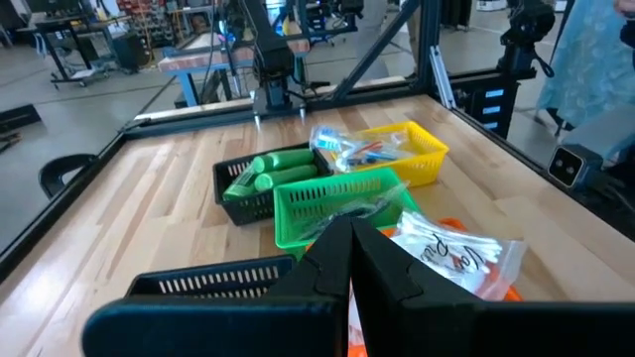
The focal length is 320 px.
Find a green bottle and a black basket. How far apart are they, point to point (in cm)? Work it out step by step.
Green bottle: at (272, 178), depth ≈ 41.0 cm
Black basket: at (248, 209), depth ≈ 42.0 cm
Difference in the image plane ≈ 5.2 cm
Depth difference = 42.0 - 41.0 = 1.0 cm
Straight-line distance = √(difference in the image plane² + depth difference²) = √(5.2² + 1.0²) = 5.3 cm
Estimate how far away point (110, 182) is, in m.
0.585
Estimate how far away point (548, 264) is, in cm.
33.1
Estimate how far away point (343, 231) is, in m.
0.092
